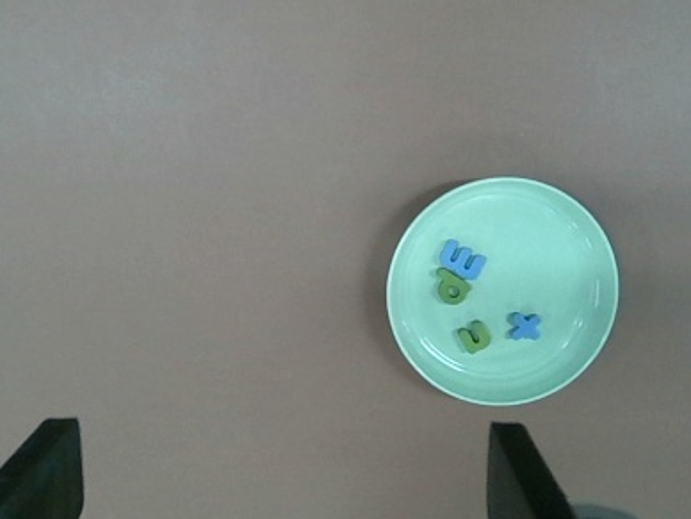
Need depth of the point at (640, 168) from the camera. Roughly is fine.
61 cm, roughly.
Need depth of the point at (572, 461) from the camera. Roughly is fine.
66 cm, roughly.
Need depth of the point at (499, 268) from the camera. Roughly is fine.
62 cm, roughly.
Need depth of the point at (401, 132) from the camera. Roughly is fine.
60 cm, roughly.
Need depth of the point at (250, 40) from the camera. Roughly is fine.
58 cm, roughly.
